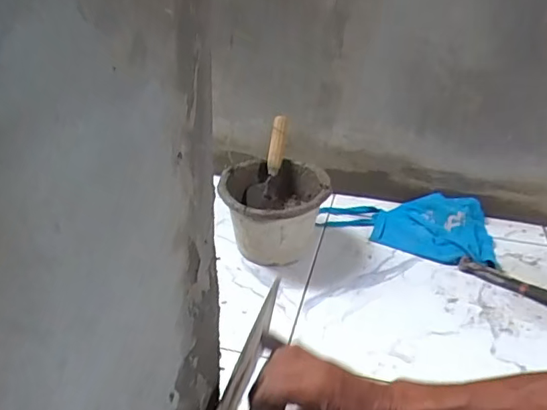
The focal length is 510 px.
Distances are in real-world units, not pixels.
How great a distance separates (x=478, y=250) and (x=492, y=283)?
0.088 m

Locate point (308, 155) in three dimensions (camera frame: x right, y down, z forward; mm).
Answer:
(90, -126, 1305)

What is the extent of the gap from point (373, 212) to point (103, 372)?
105.1 centimetres

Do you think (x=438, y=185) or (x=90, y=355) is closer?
(x=90, y=355)

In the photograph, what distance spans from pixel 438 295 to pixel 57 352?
889 millimetres

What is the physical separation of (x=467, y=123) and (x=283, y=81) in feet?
1.535

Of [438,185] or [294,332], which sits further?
[438,185]

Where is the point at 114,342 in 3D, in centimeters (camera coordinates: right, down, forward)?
(-7.5, 6.5, 24.3)

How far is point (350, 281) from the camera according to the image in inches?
40.04

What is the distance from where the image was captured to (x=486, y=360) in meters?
0.835

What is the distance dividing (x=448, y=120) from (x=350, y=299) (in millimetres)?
600

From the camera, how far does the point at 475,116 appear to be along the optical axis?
4.366ft

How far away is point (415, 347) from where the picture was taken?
84.8 cm

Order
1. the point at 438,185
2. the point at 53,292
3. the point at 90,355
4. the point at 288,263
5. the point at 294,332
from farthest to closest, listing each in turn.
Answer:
the point at 438,185, the point at 288,263, the point at 294,332, the point at 90,355, the point at 53,292

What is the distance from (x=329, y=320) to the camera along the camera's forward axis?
0.902 m

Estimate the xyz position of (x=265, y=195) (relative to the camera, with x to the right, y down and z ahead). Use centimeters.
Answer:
(-1.7, -2.0, 113.3)

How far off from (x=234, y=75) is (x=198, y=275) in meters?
0.951

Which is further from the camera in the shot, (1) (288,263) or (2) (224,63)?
(2) (224,63)

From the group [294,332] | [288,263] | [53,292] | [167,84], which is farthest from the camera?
[288,263]

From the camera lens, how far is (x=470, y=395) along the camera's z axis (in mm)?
420

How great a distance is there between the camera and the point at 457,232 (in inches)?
44.38

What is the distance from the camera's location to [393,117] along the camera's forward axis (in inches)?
49.24

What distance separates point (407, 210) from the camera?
4.077ft
